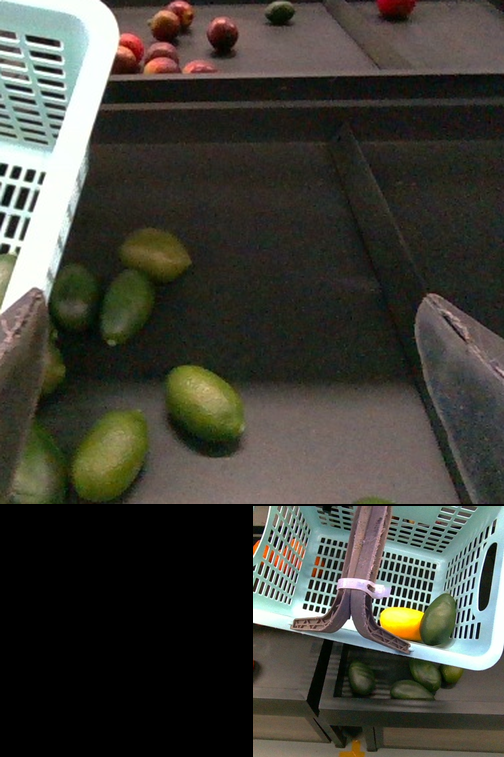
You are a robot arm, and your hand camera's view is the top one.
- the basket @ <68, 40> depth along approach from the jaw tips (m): 0.286
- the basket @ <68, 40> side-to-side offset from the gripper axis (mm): 89 left
